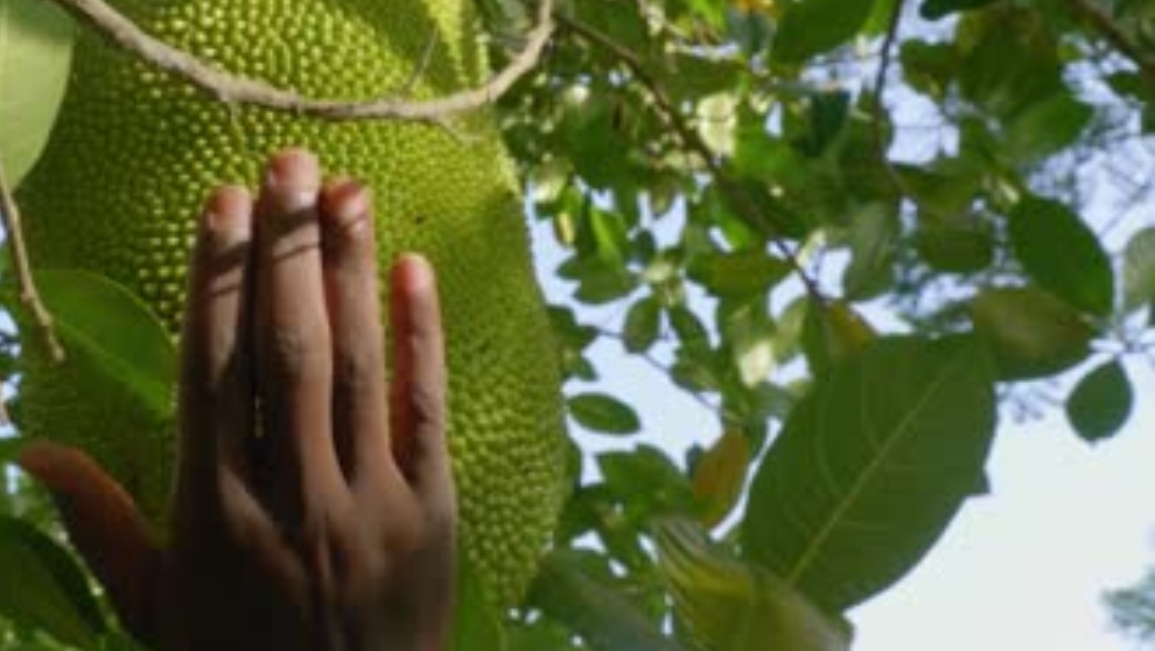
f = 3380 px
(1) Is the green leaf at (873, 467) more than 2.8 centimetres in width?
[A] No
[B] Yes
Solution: B
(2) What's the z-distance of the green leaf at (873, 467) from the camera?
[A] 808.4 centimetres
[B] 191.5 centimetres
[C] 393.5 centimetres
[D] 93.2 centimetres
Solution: D
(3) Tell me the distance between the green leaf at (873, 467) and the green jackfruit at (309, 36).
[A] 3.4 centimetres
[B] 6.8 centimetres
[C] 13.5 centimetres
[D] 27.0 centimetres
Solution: D
